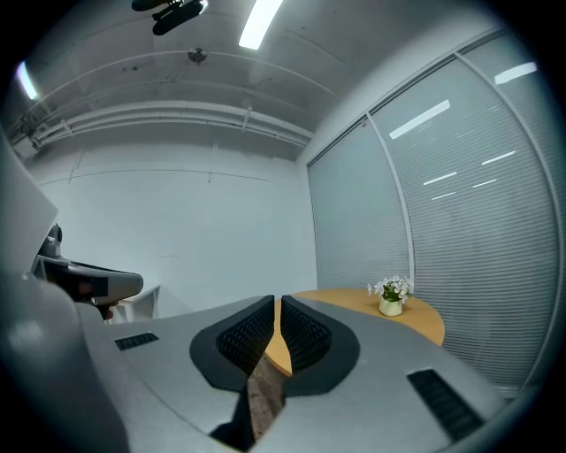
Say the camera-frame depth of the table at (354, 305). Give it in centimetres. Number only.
66.8
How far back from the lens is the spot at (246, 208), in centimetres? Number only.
156.2
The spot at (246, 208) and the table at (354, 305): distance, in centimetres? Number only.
142.3
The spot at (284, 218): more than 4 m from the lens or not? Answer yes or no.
No
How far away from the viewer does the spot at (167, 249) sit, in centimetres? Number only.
112.9
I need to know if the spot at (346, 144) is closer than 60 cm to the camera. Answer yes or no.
No
